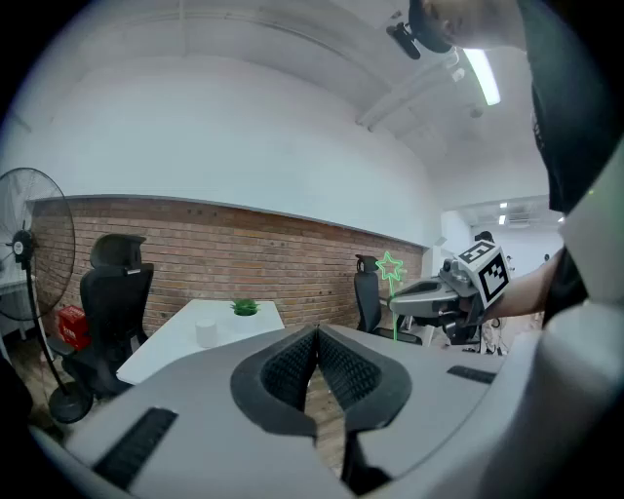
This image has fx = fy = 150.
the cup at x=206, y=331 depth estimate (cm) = 42.6
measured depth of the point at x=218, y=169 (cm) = 82.9
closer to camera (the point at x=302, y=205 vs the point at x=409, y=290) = point at x=409, y=290
